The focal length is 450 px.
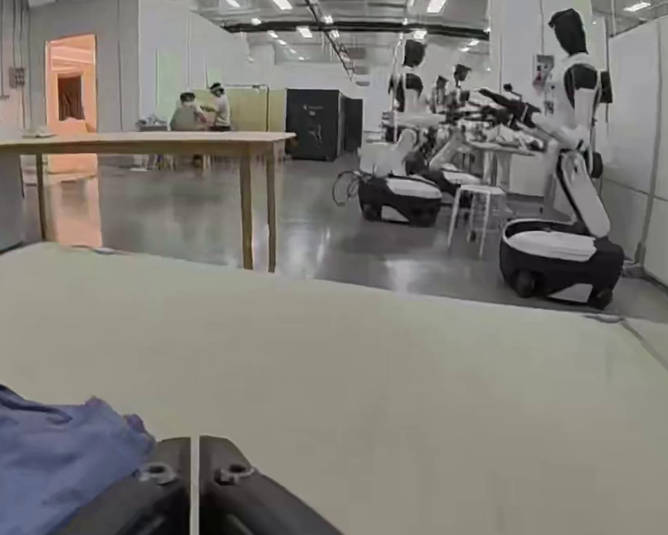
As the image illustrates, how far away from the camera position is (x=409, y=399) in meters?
0.624

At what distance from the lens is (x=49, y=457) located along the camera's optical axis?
1.188ft

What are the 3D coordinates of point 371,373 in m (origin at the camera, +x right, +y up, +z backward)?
(0.060, -0.158, -0.680)

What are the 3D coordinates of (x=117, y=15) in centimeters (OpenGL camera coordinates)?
(-315.0, 399.5, -576.6)

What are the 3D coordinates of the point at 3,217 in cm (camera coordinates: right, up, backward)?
(-196.1, 29.8, -219.9)

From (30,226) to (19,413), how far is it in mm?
2998

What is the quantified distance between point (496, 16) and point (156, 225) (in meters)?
4.859

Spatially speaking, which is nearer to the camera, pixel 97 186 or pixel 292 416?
pixel 292 416

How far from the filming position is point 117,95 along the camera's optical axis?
6.193m

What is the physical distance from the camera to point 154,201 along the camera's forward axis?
4.388m

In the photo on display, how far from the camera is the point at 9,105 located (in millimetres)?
5806

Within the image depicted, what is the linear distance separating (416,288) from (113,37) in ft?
20.668

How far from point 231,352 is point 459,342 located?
40.9 cm

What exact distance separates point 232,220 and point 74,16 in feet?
17.483

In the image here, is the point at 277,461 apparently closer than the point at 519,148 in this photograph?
Yes

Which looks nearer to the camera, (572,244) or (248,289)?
(248,289)

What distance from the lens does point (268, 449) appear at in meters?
0.488

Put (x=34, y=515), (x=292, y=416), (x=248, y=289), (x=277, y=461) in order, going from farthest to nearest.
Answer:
(x=248, y=289)
(x=292, y=416)
(x=277, y=461)
(x=34, y=515)

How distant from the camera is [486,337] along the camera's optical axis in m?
0.840

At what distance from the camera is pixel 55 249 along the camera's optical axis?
110.7 cm

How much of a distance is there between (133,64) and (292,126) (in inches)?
117.21

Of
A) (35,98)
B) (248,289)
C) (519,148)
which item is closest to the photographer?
(248,289)

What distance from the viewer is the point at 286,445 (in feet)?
1.647
